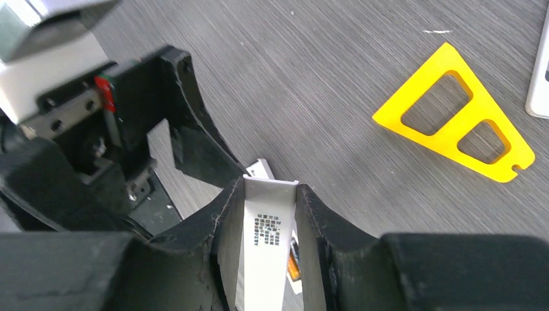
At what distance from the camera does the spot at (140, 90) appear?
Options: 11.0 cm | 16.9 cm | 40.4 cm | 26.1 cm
16.9 cm
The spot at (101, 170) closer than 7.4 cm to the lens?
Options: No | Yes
No
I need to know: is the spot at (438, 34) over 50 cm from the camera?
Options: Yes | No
No
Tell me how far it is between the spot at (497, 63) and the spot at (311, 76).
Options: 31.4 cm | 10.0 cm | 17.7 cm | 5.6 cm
17.7 cm
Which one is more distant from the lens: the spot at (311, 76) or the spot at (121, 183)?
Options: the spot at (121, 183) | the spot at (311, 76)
the spot at (311, 76)
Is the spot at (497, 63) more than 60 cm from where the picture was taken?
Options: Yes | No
No
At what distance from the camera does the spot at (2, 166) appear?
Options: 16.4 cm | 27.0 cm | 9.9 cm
9.9 cm
